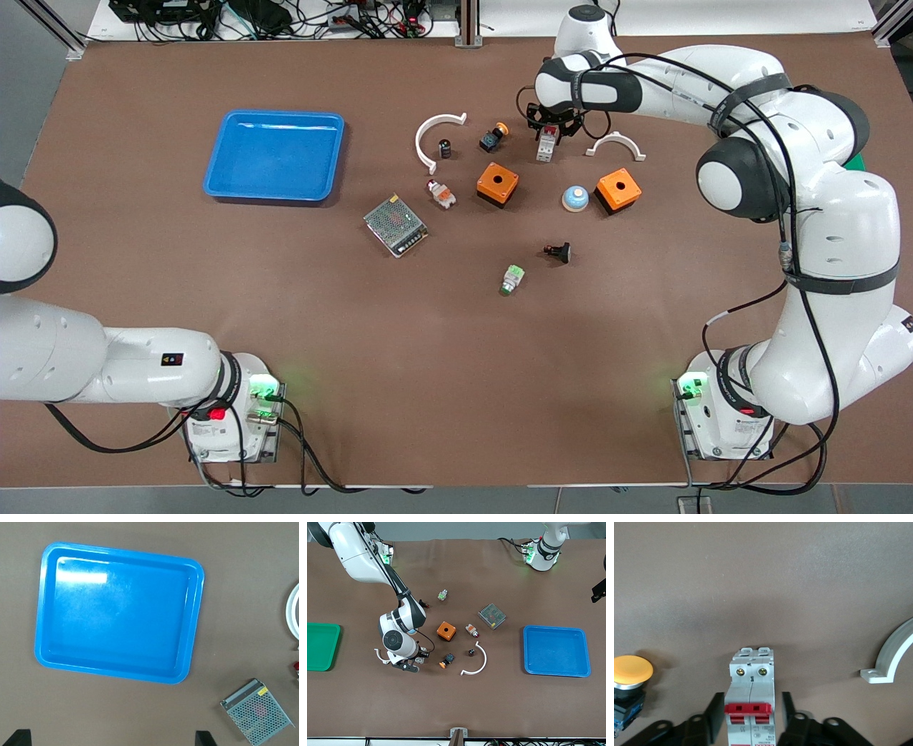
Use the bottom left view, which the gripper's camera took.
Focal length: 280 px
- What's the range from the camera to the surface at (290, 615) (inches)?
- 24.1 inches
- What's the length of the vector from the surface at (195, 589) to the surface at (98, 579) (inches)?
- 8.1 inches
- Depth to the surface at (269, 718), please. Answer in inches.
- 24.3 inches
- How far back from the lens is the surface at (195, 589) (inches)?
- 22.9 inches
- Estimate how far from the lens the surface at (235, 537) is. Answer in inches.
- 23.6 inches
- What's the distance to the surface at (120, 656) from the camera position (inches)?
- 24.3 inches
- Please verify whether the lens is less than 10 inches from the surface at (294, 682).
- no
